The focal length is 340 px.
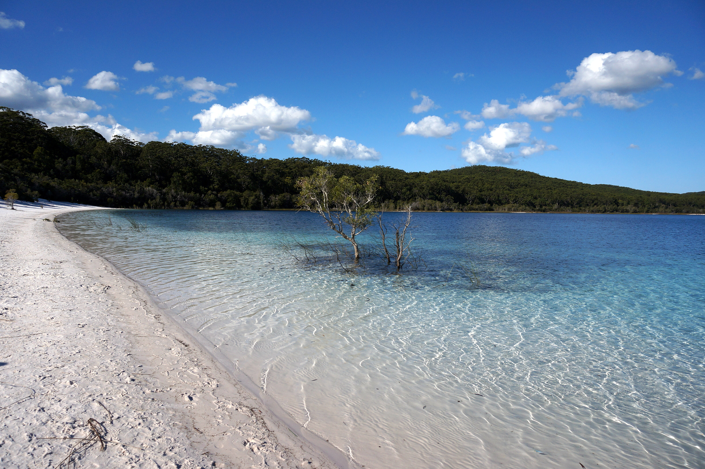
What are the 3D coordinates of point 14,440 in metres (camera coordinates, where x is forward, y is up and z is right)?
(2.82, -1.70, -2.79)

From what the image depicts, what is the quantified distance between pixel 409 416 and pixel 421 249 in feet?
55.5

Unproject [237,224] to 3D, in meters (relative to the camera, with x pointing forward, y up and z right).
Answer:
(38.03, 1.16, -12.78)

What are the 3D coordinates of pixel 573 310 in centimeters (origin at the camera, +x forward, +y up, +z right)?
(925, -205, 600)

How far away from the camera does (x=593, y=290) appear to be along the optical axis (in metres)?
11.5

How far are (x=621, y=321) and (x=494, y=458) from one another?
7.07 meters

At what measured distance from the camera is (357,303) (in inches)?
360

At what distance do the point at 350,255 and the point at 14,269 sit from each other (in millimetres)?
11942

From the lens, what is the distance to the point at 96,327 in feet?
18.7

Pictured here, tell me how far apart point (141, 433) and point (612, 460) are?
4.85 metres

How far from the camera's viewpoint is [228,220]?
1732 inches

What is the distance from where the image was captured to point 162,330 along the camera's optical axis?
619 centimetres

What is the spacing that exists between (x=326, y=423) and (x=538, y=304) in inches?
317

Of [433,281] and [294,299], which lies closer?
[294,299]

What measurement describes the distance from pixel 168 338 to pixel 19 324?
218 cm

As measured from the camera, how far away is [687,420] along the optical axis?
14.9ft

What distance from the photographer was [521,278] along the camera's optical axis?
1300cm

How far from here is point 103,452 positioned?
9.29 feet

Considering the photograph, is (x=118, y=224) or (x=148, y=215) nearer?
(x=118, y=224)

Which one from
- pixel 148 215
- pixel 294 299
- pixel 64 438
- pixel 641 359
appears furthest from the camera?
pixel 148 215

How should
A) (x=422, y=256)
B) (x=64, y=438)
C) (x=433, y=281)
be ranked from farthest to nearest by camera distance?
1. (x=422, y=256)
2. (x=433, y=281)
3. (x=64, y=438)

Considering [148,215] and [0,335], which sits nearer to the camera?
[0,335]

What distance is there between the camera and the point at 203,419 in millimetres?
3529
